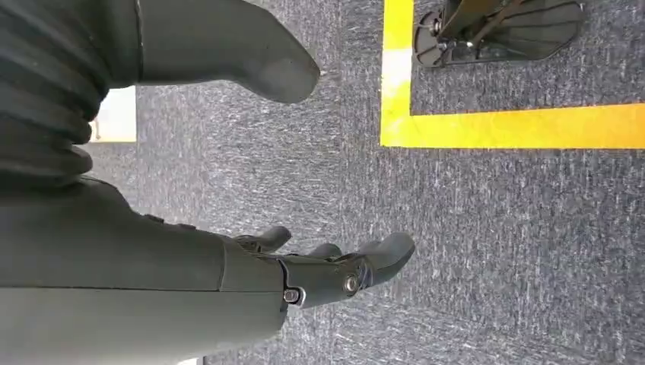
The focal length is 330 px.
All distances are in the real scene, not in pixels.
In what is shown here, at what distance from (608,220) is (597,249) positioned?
1.76 inches

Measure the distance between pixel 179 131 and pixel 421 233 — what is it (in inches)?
33.09

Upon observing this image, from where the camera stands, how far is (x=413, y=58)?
606mm

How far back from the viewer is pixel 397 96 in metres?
0.629

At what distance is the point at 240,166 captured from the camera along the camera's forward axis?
0.910 m

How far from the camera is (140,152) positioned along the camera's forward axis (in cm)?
123.4

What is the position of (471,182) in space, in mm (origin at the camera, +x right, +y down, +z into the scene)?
(255, -5, 562)

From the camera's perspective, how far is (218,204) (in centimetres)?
98.1

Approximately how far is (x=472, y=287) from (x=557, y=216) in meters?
0.181

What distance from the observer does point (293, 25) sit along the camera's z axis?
76.9 cm

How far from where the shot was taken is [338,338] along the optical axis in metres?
0.754

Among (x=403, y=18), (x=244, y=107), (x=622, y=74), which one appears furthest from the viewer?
(x=244, y=107)

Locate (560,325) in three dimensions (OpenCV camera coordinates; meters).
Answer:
(0.371, 0.220, 0.509)

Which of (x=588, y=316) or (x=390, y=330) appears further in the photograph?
(x=390, y=330)

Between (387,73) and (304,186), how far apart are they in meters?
0.313

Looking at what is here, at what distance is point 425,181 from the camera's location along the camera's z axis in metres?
0.609

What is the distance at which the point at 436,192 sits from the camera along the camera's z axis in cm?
60.0

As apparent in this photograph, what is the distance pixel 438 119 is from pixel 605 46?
0.241 metres

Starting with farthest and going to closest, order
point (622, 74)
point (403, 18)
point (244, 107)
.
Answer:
1. point (244, 107)
2. point (403, 18)
3. point (622, 74)

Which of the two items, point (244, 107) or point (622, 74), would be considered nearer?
point (622, 74)

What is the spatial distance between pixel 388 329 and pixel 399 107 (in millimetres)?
451

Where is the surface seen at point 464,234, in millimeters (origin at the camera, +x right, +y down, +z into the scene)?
(248, 87, 576)

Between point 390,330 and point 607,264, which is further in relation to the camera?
point 390,330
